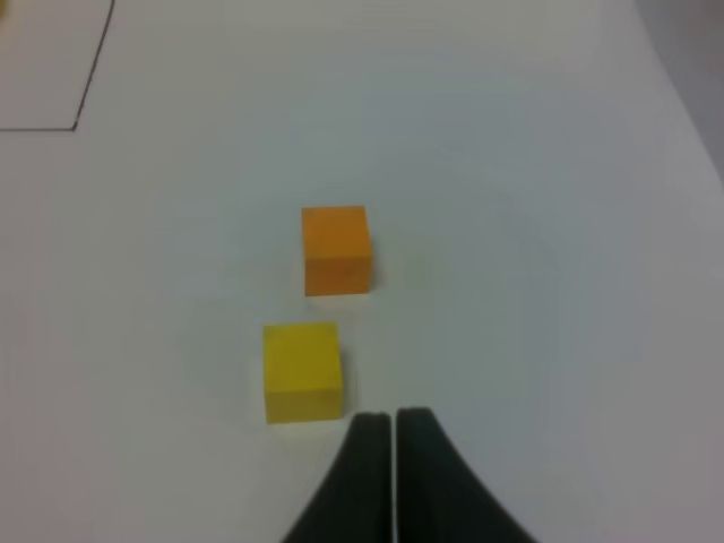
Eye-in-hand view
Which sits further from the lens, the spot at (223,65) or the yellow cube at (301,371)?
The spot at (223,65)
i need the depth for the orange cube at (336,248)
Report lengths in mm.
~410 millimetres
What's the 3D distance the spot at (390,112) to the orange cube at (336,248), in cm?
~19.0 centimetres
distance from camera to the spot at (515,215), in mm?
~497 millimetres
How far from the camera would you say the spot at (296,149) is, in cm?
~51.9 centimetres
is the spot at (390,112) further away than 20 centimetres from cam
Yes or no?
Yes
